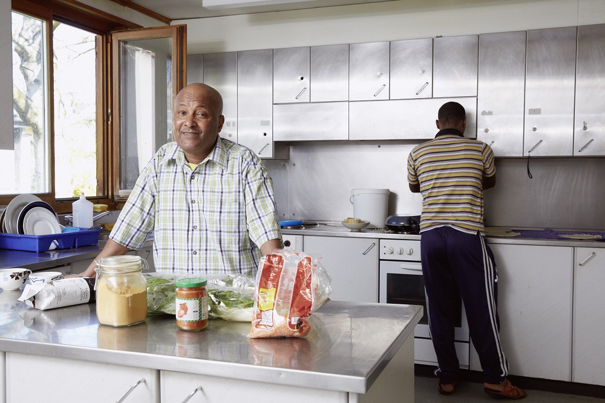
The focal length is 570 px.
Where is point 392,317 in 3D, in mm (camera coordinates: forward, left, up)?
(1489, -234, -304)

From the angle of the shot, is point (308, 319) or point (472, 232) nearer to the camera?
point (308, 319)

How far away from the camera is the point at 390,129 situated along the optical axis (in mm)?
3875

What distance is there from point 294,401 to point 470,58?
310cm

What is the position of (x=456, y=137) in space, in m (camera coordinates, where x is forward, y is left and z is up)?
(3.26, -0.88, 0.36)

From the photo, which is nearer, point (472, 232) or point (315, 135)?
point (472, 232)

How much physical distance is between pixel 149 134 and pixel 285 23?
1302mm

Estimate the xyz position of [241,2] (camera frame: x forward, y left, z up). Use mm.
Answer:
(3740, 398, 1305)

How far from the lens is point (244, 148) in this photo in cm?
207

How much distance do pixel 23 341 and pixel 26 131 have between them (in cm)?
260

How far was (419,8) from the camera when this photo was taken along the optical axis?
3955 millimetres

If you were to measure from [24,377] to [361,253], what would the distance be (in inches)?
101

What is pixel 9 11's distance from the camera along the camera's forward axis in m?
2.96

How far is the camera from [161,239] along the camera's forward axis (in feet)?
6.70

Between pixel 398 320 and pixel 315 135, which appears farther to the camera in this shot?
pixel 315 135

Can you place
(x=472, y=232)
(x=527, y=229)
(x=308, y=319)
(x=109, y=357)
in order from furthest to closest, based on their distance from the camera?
(x=527, y=229), (x=472, y=232), (x=308, y=319), (x=109, y=357)

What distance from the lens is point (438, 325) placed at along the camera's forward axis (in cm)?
331

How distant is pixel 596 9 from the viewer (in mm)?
3590

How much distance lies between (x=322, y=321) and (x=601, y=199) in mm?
3000

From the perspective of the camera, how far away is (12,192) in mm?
3445

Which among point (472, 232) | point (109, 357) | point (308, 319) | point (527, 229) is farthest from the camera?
point (527, 229)

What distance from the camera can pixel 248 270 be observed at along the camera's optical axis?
2066 mm

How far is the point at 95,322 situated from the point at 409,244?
2426 mm
